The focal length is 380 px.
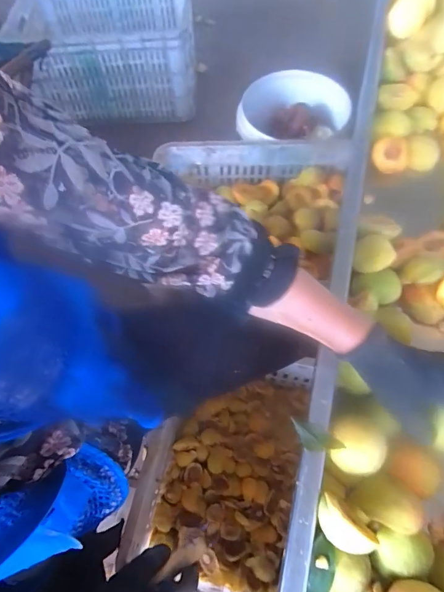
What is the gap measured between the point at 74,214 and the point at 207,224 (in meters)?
0.11

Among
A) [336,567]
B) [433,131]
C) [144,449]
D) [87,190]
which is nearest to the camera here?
[87,190]

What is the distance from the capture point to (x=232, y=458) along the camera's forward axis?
621 mm

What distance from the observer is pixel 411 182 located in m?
0.59

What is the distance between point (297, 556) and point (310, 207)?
0.66 m

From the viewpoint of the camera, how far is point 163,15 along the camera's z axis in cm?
131.8

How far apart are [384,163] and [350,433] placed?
0.43 m

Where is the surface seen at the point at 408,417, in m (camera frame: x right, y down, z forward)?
(0.189, 0.123, 0.386)

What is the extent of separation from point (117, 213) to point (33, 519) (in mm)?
213

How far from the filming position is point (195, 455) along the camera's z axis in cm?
61.5

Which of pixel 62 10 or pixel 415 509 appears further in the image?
pixel 62 10

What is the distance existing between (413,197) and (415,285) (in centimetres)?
18.3

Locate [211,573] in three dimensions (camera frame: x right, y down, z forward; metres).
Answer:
(-0.016, 0.411, 0.547)

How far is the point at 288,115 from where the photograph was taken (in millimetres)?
1001

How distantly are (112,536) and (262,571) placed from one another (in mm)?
254

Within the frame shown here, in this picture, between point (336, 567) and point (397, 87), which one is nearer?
point (336, 567)

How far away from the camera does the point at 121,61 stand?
1135 millimetres

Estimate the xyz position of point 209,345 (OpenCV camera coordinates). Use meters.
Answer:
(-0.019, 0.073, 0.551)

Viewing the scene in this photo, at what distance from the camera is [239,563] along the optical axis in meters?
0.56

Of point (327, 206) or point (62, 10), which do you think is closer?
point (327, 206)

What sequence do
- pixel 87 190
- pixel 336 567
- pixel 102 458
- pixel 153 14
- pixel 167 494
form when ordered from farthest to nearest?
pixel 153 14 → pixel 167 494 → pixel 102 458 → pixel 336 567 → pixel 87 190

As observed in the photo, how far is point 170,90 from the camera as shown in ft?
3.96

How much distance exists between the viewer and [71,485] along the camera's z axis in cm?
36.8
